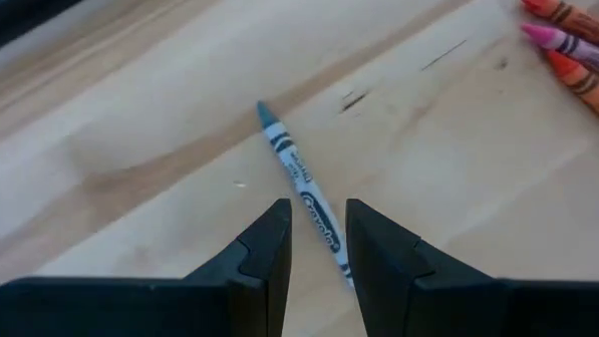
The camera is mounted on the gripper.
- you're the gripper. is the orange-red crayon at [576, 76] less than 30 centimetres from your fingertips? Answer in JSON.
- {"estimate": true}
